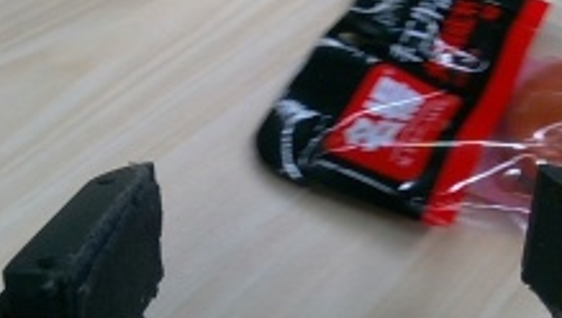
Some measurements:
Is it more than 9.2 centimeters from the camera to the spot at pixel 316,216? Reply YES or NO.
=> YES
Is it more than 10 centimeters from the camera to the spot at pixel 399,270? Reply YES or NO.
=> YES
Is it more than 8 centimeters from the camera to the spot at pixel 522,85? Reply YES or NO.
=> YES
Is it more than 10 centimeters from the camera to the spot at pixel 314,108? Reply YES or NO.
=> YES
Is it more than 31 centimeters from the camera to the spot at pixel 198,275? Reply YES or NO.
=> NO
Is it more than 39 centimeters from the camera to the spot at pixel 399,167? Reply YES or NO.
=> NO
